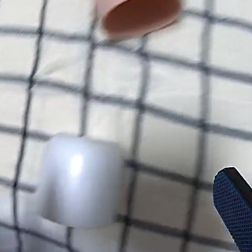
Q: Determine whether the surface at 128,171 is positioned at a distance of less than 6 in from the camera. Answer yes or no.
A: No.
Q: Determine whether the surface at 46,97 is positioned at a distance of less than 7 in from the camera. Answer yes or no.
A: No.
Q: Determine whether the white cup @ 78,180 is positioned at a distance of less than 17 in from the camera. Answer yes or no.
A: Yes.
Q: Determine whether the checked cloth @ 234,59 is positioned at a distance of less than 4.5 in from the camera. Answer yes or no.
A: No.
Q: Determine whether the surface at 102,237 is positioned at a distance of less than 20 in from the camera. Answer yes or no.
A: Yes.
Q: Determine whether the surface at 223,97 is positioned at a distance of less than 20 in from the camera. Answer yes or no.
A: Yes.
